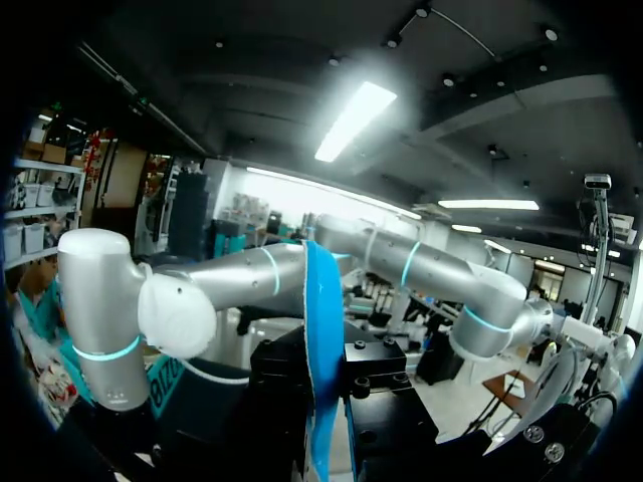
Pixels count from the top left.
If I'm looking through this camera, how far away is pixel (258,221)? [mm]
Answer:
4970
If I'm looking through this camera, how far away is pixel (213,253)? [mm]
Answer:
1764
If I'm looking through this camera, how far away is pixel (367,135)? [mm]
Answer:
2961
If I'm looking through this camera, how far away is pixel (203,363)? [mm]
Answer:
590
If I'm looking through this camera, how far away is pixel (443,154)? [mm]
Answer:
2559
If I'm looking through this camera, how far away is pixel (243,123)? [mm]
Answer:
3436
